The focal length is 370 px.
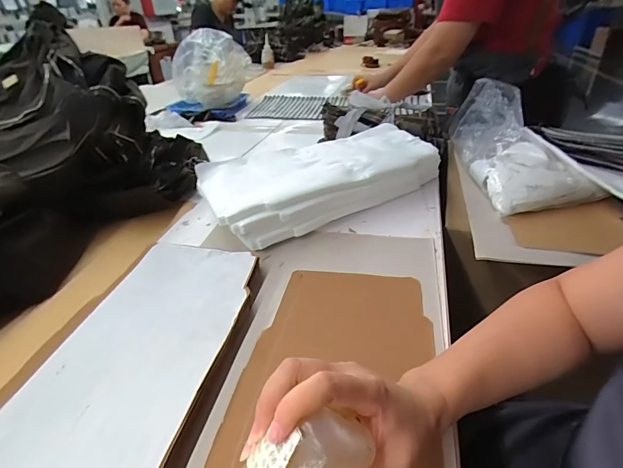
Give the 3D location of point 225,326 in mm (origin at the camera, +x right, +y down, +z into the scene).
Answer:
(-99, 106, 426)

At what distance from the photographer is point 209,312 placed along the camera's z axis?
17.54 inches

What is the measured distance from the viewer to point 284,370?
24.4cm

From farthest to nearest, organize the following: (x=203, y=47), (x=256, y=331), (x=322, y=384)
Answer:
(x=203, y=47) → (x=256, y=331) → (x=322, y=384)

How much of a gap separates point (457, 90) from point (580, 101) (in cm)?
34.3

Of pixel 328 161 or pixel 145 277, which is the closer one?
pixel 145 277

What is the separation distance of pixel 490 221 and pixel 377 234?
0.208m

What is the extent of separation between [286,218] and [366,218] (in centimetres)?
15.0

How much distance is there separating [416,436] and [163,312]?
12.28 inches

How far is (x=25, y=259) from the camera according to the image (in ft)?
1.619

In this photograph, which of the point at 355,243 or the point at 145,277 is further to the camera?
the point at 355,243

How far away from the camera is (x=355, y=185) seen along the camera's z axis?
616 mm

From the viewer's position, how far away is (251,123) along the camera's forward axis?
3.803 feet

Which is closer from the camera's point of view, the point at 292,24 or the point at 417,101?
the point at 417,101

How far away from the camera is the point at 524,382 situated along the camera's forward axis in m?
0.334

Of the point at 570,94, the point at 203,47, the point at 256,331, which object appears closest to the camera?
the point at 256,331

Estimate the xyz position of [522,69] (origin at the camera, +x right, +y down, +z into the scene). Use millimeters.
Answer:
(591, -462, 1043)

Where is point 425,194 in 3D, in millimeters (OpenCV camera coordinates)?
(218, -76, 714)

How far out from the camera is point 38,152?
599mm

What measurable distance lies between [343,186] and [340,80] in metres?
1.424

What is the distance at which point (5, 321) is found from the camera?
1.571ft

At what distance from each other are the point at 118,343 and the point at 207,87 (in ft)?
3.273

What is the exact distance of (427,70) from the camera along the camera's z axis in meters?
0.963
